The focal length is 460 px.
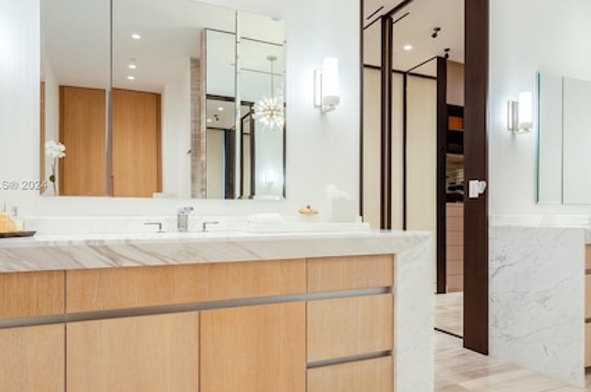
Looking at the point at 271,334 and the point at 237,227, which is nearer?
the point at 271,334

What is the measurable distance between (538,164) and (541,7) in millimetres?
1180

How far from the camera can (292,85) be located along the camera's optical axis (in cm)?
249

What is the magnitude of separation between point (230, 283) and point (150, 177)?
773 millimetres

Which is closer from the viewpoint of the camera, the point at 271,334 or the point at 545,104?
the point at 271,334

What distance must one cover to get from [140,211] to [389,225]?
142 inches

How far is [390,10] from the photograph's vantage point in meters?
4.34

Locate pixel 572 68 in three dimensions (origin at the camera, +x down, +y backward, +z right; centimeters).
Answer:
(-100, -347, 216)

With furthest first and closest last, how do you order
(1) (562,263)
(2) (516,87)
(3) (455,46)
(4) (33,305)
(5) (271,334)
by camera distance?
(3) (455,46)
(2) (516,87)
(1) (562,263)
(5) (271,334)
(4) (33,305)

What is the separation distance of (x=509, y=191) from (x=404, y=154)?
2.37 m

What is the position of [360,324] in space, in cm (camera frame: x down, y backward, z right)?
(56, -199, 28)

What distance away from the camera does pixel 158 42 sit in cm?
225

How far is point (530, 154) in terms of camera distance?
3288 millimetres

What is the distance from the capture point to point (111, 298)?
159 cm

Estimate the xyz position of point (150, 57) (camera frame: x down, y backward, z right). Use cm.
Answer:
(-67, -223, -70)

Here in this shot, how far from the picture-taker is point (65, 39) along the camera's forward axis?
2.08 metres

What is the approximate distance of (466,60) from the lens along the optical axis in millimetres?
3230

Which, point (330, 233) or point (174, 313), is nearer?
point (174, 313)

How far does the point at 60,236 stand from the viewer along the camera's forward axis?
1934 mm

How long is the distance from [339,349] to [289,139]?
1.12m

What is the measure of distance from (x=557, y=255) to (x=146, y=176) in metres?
2.35

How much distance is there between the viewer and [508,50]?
3.20m

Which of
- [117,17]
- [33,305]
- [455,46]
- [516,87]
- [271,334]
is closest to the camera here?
[33,305]
